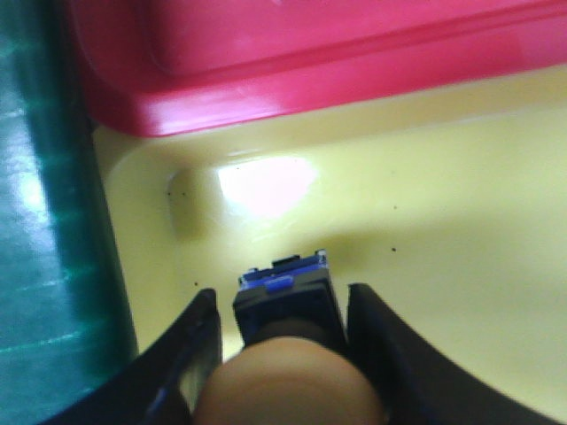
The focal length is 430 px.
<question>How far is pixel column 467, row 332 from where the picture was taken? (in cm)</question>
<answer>16.6</answer>
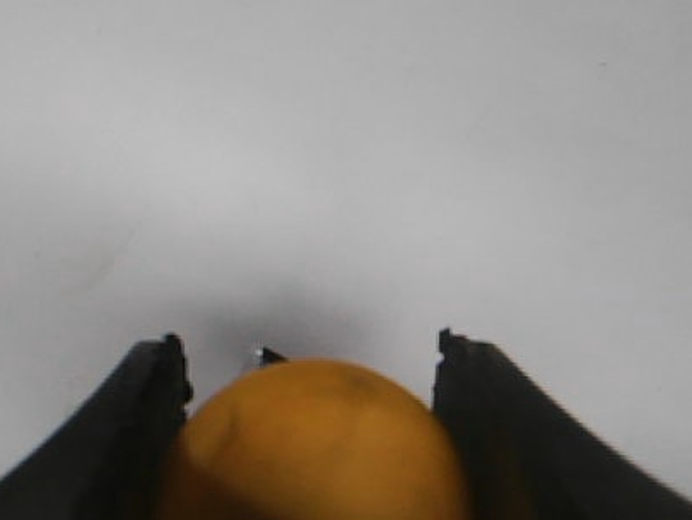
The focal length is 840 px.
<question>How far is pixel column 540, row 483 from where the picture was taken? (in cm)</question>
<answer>8.0</answer>
